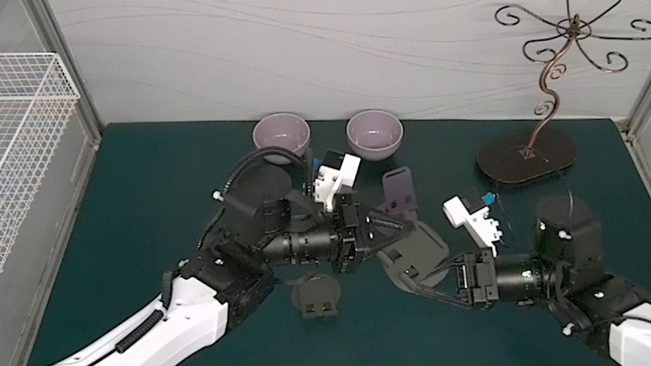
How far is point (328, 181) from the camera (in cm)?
71.1
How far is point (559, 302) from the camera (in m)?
0.630
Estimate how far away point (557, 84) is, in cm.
102.5
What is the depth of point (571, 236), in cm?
61.0
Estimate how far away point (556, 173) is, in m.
1.140
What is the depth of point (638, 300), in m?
0.603
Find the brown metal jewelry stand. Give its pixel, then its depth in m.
(525, 157), 1.168 m
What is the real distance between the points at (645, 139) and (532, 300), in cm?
77.6
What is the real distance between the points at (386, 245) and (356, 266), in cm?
4.6
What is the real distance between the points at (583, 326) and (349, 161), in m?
0.328
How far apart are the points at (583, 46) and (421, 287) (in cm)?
50.3
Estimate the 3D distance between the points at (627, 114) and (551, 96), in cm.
32.1
